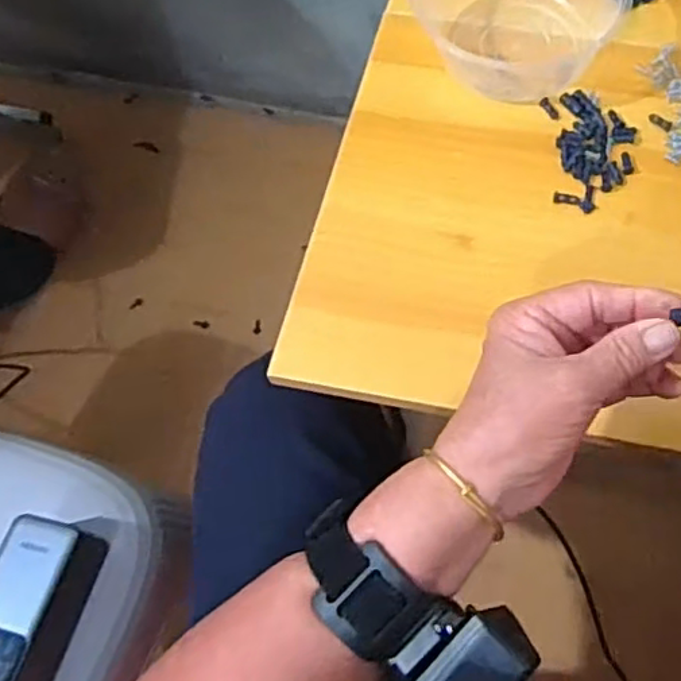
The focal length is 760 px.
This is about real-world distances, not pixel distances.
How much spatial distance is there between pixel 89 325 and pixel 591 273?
0.748m

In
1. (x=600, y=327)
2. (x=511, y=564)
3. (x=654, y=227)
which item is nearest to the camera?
(x=600, y=327)

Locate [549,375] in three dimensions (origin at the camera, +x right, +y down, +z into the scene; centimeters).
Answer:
(8.4, 1.3, 29.1)

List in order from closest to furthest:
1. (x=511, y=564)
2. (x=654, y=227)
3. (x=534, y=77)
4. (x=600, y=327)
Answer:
(x=600, y=327) → (x=654, y=227) → (x=534, y=77) → (x=511, y=564)

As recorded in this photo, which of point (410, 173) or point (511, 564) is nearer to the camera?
point (410, 173)

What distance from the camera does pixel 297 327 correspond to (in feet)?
1.444

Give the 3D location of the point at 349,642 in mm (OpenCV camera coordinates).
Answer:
(7, 116, 303)

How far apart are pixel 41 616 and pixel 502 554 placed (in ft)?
1.939

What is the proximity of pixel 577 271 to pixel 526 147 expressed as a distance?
9.3 cm

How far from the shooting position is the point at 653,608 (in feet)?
2.724

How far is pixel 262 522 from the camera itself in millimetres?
453

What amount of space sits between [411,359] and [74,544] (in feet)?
0.964

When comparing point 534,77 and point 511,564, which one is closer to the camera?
point 534,77

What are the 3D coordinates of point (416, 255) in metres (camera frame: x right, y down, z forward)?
(0.049, -0.053, 0.455)

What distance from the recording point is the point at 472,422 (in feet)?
1.004

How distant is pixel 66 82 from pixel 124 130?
134 mm

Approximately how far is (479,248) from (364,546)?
213 millimetres

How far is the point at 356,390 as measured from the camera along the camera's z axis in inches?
16.20

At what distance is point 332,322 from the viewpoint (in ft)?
1.431

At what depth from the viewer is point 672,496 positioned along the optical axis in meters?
0.834

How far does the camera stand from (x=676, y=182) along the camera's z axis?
0.451 m

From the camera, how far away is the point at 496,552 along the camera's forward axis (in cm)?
96.8
